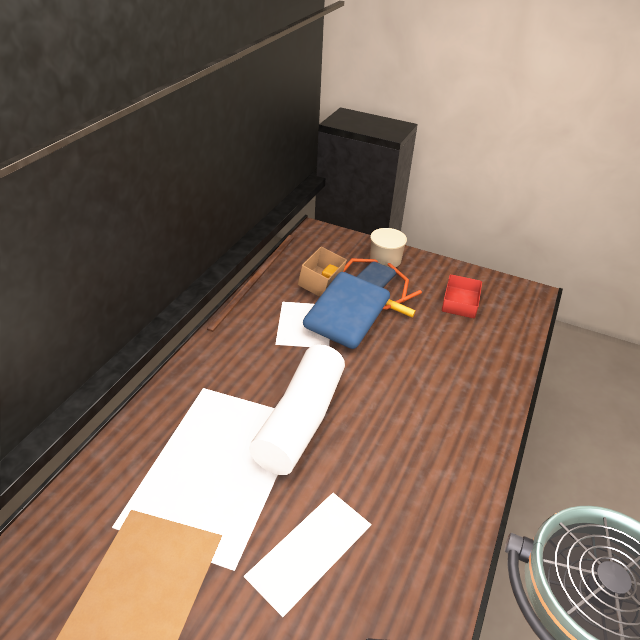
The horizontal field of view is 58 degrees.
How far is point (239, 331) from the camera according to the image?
2421mm

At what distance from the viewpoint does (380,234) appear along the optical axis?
2.804 metres

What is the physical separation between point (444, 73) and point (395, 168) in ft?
1.975

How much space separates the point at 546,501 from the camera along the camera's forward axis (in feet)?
9.065

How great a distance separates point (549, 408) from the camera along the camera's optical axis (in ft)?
10.537

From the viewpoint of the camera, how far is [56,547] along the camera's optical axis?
1681 millimetres

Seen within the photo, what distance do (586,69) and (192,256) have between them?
2.159 m

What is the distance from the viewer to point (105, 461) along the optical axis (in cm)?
191.0

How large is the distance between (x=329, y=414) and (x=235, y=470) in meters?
0.402

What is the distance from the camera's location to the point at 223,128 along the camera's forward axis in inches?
95.20

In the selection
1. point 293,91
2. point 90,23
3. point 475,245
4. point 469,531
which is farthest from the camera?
point 475,245

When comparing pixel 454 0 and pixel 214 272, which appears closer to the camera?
pixel 214 272

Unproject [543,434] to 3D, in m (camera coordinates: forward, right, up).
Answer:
(3.071, 1.186, -0.607)

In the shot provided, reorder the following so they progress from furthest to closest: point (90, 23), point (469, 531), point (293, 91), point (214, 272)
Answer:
point (293, 91), point (214, 272), point (469, 531), point (90, 23)

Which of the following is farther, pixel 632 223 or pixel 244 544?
pixel 632 223

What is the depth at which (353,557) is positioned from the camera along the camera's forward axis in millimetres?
1698

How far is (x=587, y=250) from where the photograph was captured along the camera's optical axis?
11.273 ft

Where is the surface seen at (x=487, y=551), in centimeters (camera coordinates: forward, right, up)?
(173.0, 50.1, -69.2)

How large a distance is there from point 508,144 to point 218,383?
218.8 cm

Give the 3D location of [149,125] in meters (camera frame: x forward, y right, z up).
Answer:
(1.991, -0.586, 0.669)

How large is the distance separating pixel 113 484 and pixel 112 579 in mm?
318

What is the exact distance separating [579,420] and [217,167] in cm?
231.0

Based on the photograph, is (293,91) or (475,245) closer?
(293,91)
